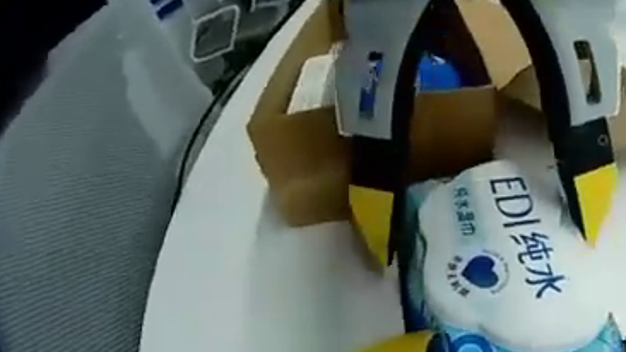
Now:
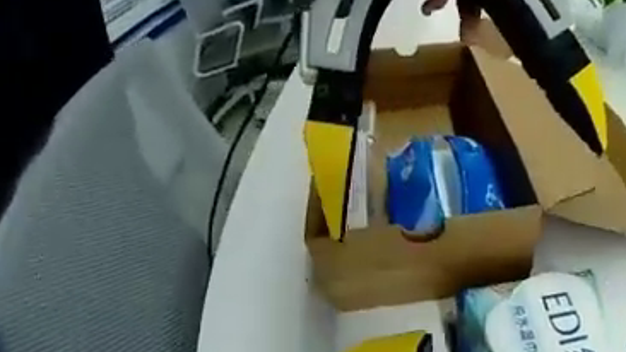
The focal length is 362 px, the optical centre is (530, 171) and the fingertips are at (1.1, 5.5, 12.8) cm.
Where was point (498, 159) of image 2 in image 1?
[462, 65]
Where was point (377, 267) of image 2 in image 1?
[323, 159]
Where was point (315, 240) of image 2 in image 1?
[259, 123]
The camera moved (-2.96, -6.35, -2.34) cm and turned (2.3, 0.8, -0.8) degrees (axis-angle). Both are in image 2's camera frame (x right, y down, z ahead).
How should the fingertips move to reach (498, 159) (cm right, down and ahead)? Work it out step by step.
In image 1: (462, 65)
Lens distortion: small
Corrected for the turn = (462, 65) rotated by (-2.3, -0.8, 0.8) degrees = (459, 79)
Parallax in y = 79 − 159 = -80 px
Pixels from centre = 79 − 171 = -92 px
Depth = (focal length × move down − pixels from centre × move ahead) ÷ parallax = (362 × (-6.35) − (-92) × (-2.34)) ÷ (-80) = (-2298.7 − 215.28) ÷ (-80) = -2513.98 ÷ (-80) = 31.4 cm
Right of the camera = (x − centre x) × depth ÷ focal length = (498 − 530) × 31.4 ÷ 362 = -2.8 cm
Down from the camera = (y − centre y) × depth ÷ focal length = (159 − 171) × 31.4 ÷ 362 = -1.0 cm
From the fingertips = (right, down, depth) − fingertips = (-2.8, -1.0, 31.4) − (1.1, 5.5, 12.8) = (-3.9, -6.5, 18.6) cm
Is that point where the fingertips would close? no
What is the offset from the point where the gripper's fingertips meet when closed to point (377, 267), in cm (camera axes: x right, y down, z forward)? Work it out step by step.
In image 1: (323, 159)
Lens distortion: too large to triangulate
Depth ≈ 21.4 cm
Right of the camera ≈ -9.9 cm
Down from the camera ≈ 6.2 cm
From the fingertips = (right, down, depth) − fingertips = (-9.9, 6.2, 21.4) − (1.1, 5.5, 12.8) = (-11.0, 0.7, 8.6) cm
Is that point where the fingertips would close? no
